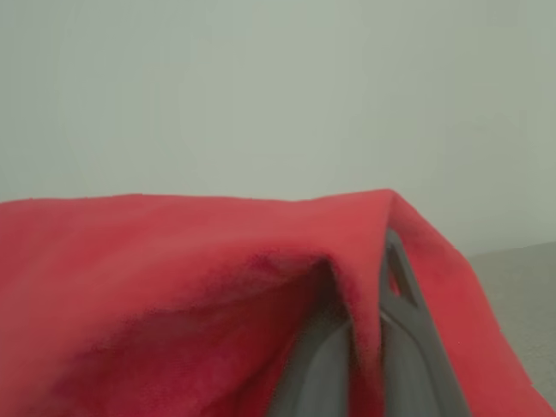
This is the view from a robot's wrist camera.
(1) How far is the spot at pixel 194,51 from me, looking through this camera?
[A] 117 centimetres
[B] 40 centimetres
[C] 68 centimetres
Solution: [C] 68 centimetres
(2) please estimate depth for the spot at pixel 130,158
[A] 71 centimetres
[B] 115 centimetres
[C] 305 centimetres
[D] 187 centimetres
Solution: [A] 71 centimetres
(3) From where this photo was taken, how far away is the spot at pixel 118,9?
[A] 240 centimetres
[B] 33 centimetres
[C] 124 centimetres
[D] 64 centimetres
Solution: [D] 64 centimetres
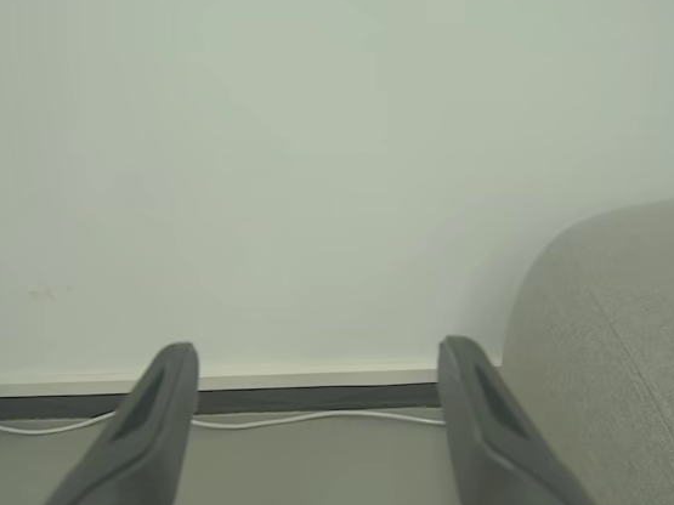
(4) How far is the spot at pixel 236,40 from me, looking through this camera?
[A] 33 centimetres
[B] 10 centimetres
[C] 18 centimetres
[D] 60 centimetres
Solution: [D] 60 centimetres
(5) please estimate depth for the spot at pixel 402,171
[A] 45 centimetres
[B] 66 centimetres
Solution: [B] 66 centimetres
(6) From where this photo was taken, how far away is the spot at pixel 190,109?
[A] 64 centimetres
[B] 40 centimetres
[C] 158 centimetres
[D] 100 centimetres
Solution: [A] 64 centimetres
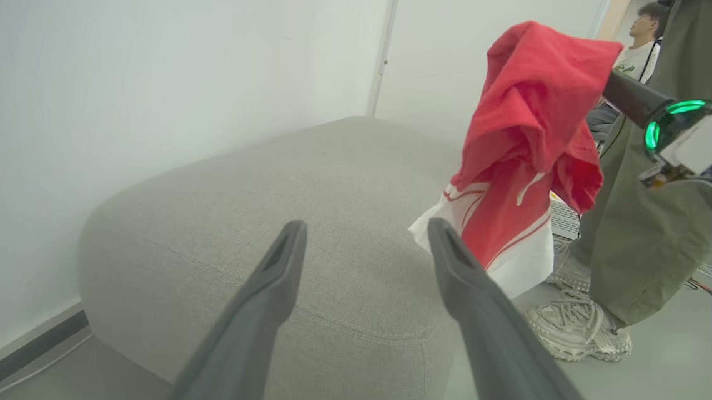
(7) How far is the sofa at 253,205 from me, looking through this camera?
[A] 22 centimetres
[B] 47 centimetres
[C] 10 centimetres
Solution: [B] 47 centimetres
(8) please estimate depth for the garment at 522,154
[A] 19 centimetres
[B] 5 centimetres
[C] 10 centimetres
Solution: [A] 19 centimetres
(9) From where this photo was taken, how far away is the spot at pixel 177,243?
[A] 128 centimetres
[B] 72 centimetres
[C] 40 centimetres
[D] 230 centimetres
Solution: [C] 40 centimetres
